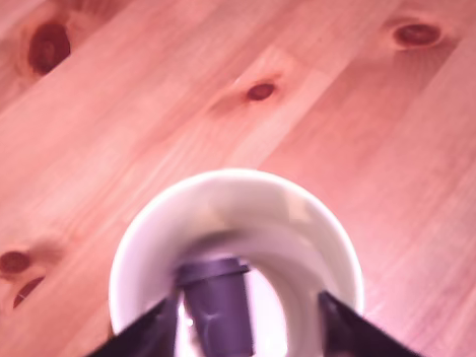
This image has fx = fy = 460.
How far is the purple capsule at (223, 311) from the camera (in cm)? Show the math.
Actual span ~ 2.8 cm
Edges: (188, 314), (248, 310)
Apparent span = sqrt((248 - 188)**2 + (314 - 310)**2) = 60 px
Depth = focal length * actual span / apparent span = 460 * 2.8 / 60 = 21.5 cm
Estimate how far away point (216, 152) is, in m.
0.259
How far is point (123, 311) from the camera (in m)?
0.147
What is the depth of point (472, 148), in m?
0.259
